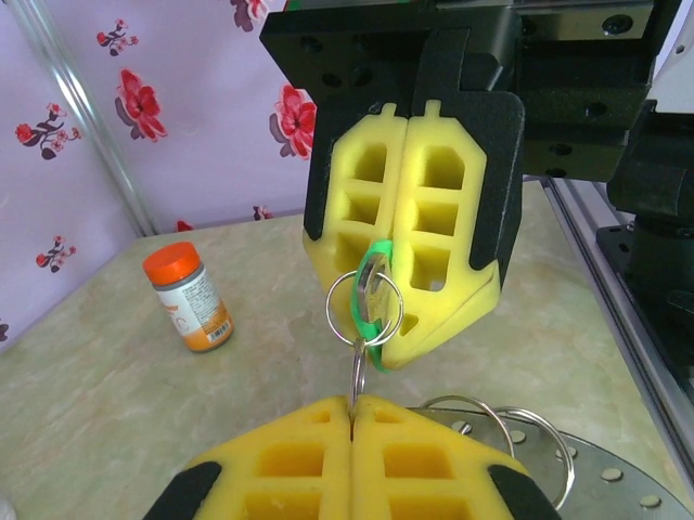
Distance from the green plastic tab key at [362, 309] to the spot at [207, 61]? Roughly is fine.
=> 680 millimetres
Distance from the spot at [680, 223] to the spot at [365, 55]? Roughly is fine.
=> 298 millimetres
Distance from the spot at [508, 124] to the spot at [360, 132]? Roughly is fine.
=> 35 millimetres
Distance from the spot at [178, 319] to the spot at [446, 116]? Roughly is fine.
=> 391 millimetres
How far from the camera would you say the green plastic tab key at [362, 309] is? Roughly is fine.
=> 100 millimetres
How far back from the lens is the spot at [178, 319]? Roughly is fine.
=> 426 millimetres
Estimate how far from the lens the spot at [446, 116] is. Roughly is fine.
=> 98 millimetres
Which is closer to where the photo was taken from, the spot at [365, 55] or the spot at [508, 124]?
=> The spot at [508, 124]
